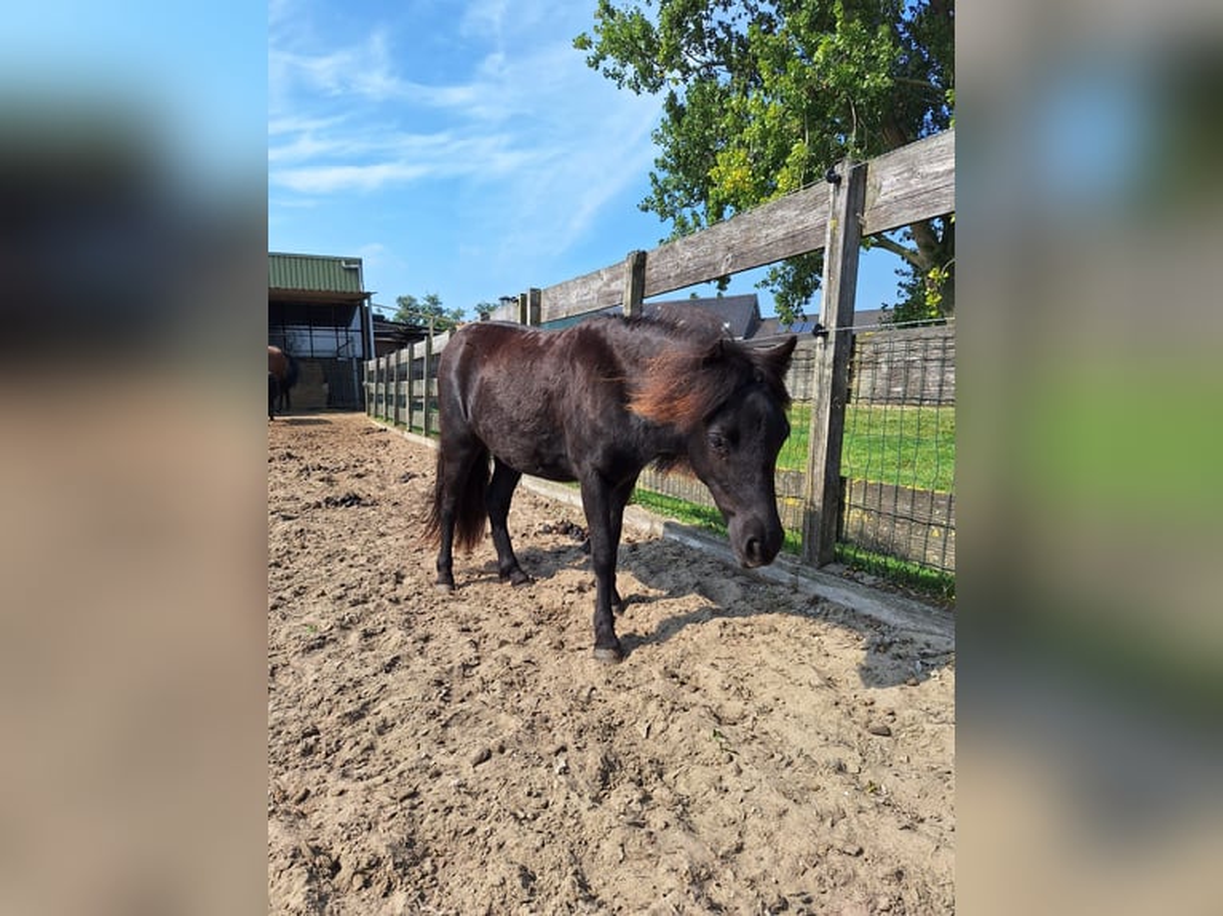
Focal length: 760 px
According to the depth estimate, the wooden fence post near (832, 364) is 2.9 m from the camera.
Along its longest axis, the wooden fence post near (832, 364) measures 1.5 m.
